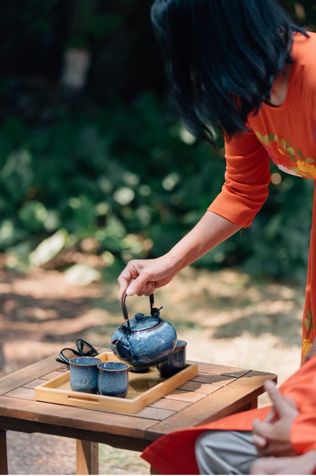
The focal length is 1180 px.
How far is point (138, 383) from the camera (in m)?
2.58
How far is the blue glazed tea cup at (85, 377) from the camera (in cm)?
257.7
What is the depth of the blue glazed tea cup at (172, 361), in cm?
269.9
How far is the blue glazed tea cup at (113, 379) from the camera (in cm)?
254.6
